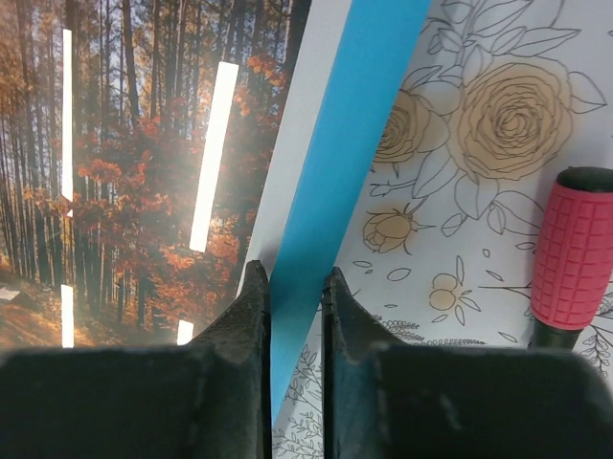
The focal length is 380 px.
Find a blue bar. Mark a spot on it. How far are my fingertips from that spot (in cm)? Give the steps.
Where the fingertips would meet: pixel (299, 275), depth: about 14.9 cm
Blue bar: pixel (381, 28), depth: about 10.3 cm
Forward = object depth - fingertip depth = 10.3 - 14.9 = -4.6 cm
Right of the fingertips: about 2.3 cm
Down from the fingertips: about -7.4 cm
Straight-line distance = sqrt(forward^2 + right^2 + down^2) = sqrt((-4.6)^2 + 2.3^2 + (-7.4)^2) = 9.0 cm
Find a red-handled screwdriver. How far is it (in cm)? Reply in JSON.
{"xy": [573, 262], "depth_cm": 12.0}
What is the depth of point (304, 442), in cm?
19.9
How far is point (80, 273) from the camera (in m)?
0.176
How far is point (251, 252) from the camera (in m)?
0.159
